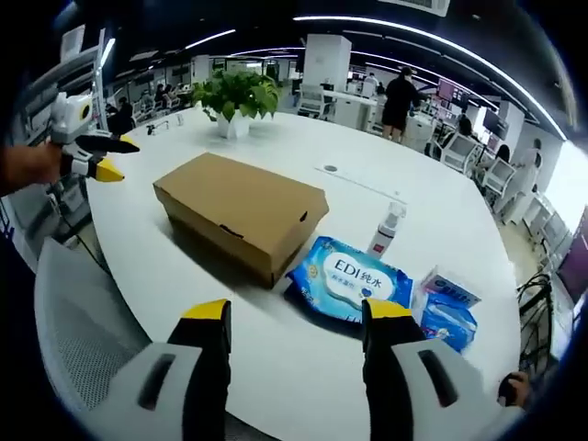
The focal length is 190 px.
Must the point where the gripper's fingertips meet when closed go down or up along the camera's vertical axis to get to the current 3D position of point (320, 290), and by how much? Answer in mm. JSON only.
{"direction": "down", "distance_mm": 42}

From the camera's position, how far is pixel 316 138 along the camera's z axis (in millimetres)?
789

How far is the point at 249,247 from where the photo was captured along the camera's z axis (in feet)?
0.755

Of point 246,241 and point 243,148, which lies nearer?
point 246,241

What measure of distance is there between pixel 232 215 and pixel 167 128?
3.685ft

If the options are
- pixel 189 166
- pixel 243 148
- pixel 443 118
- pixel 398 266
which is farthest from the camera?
pixel 443 118

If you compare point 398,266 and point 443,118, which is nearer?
point 398,266

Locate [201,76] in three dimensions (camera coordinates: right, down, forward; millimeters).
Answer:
(-3177, -4799, 4741)

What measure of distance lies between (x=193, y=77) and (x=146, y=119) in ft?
7.079

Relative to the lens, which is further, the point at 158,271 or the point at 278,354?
the point at 158,271

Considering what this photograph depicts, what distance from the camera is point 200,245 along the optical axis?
1.058 feet

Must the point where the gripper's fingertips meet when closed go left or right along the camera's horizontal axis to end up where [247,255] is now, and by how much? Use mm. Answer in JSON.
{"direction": "left", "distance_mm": 73}

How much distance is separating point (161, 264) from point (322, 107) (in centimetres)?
339.3

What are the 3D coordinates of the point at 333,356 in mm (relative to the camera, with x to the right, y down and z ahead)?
(51, 182, 202)

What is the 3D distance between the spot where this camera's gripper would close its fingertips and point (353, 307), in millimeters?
131

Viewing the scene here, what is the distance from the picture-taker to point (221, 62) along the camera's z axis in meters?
4.679

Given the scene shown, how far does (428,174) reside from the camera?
2.135 ft

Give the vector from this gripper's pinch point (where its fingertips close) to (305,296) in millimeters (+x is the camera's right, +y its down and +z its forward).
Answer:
(3, 47, 107)

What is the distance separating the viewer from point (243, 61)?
4772mm

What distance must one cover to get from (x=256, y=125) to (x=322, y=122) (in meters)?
0.386

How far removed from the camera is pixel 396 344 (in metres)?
0.057

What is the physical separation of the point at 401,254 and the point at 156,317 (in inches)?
17.71

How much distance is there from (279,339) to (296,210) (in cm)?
18.0

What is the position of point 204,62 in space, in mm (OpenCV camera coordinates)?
(-3070, -5280, 4441)

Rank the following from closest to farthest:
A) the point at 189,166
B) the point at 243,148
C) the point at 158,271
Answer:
the point at 158,271
the point at 189,166
the point at 243,148

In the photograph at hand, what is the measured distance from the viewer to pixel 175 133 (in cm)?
84.0

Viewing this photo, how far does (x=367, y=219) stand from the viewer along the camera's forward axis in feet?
1.345
